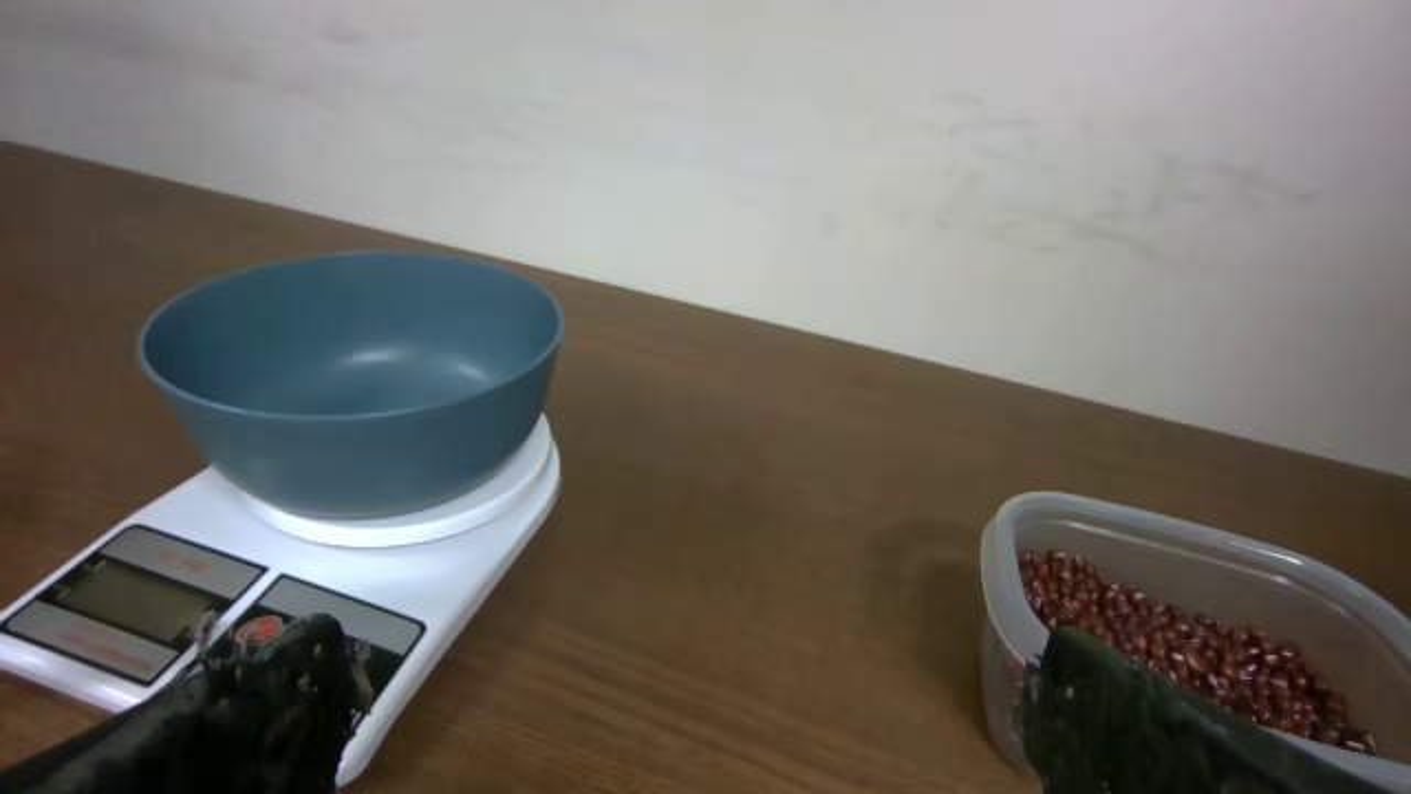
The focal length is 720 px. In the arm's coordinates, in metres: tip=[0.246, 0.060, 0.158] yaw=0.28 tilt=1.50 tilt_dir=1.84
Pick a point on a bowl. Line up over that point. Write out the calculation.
Bowl: pixel (349, 367)
Where the gripper would land: below the picture
Offset right in the picture ≈ -0.177 m
Offset up in the picture ≈ 0.272 m
Picture right, in the arm's axes = (cos(yaw), sin(yaw)) = (cos(0.28), sin(0.28)) = (0.961, 0.276)
Picture up, in the arm's axes = (-sin(yaw), cos(yaw)) = (-0.276, 0.961)
Move = offset right · picture right + offset up · picture up = -0.177 · (0.961, 0.276) + 0.272 · (-0.276, 0.961) = (-0.245, 0.213) m
Target = tip + move = (0.246, 0.060) + (-0.245, 0.213) = (0.001, 0.273) m
Distance to move = √((-0.245)² + 0.213²) = 0.325 m
Lined up already (within 0.02 m)? 0.325 ≥ 0.02, so no
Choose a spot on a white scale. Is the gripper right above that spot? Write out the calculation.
White scale: pixel (208, 550)
Where the gripper would land: below the picture
Offset right in the picture ≈ -0.189 m
Offset up in the picture ≈ 0.158 m
Picture right, in the arm's axes = (cos(yaw), sin(yaw)) = (cos(0.28), sin(0.28)) = (0.961, 0.276)
Picture up, in the arm's axes = (-sin(yaw), cos(yaw)) = (-0.276, 0.961)
Move = offset right · picture right + offset up · picture up = -0.189 · (0.961, 0.276) + 0.158 · (-0.276, 0.961) = (-0.225, 0.100) m
Target = tip + move = (0.246, 0.060) + (-0.225, 0.100) = (0.021, 0.160) m
Distance to move = √((-0.225)² + 0.100²) = 0.246 m
Lined up (within 0.02 m)? 0.246 ≥ 0.02, so no
